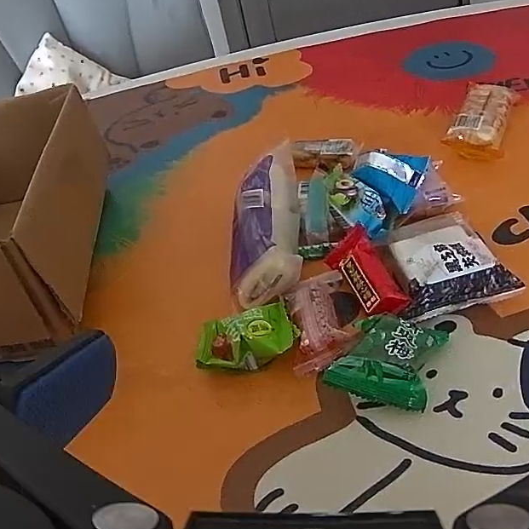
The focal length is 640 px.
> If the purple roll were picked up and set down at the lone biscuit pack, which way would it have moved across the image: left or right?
right
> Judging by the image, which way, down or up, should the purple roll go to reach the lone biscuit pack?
up
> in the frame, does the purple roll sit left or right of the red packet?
left
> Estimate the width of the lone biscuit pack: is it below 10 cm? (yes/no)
yes
